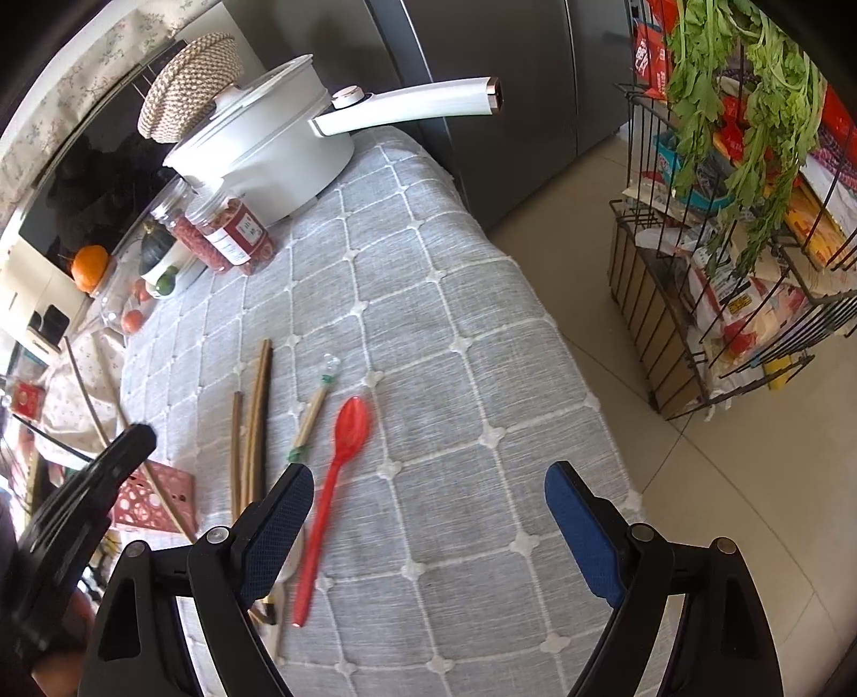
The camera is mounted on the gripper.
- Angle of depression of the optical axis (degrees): 58 degrees
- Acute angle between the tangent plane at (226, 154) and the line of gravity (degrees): 0 degrees
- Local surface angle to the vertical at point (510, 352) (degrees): 90 degrees
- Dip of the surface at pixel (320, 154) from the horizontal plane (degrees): 84 degrees
